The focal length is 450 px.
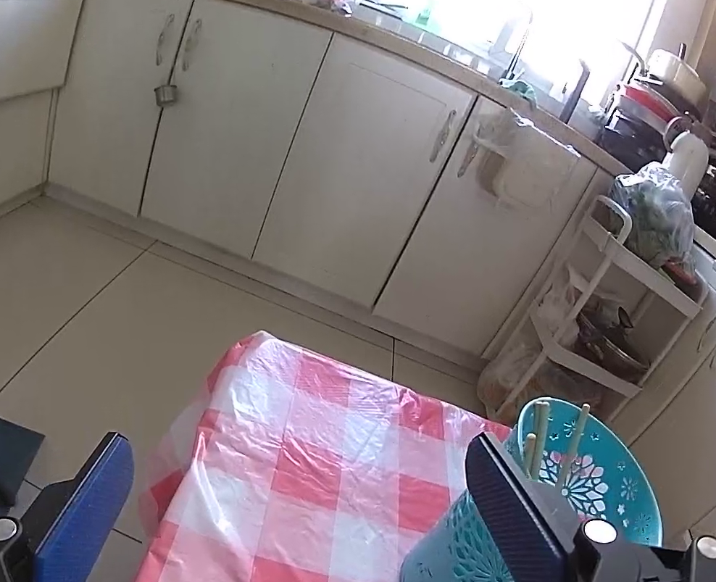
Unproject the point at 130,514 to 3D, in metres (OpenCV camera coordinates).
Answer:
(-0.366, 0.370, 0.599)

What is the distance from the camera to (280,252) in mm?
1220

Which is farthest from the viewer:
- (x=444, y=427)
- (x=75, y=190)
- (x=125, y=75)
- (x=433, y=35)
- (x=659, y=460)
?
(x=433, y=35)

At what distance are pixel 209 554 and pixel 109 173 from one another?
119.7cm

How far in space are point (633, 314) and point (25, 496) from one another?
1.531m

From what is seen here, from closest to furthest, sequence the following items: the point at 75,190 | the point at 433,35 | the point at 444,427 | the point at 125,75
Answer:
1. the point at 444,427
2. the point at 125,75
3. the point at 75,190
4. the point at 433,35

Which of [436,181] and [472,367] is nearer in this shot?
[436,181]

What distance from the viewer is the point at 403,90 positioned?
3.237 ft

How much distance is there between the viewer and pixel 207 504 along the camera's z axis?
0.874 ft

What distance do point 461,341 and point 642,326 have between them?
1.852 ft

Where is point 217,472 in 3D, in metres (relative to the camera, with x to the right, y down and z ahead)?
(-0.099, 0.132, 0.292)

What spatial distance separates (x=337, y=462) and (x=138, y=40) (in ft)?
3.673

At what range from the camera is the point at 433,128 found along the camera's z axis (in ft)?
3.364

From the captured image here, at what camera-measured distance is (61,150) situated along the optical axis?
1.082 m

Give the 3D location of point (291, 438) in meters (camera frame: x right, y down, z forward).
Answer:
(-0.053, 0.122, 0.352)

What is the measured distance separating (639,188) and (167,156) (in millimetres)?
1188

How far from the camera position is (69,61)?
3.096 feet

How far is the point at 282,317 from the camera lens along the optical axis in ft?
3.963

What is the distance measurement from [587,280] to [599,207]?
185 mm

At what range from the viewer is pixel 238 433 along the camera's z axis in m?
0.330

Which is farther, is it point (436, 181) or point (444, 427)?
point (436, 181)

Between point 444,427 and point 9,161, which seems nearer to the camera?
point 444,427

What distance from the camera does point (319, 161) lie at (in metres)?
1.084
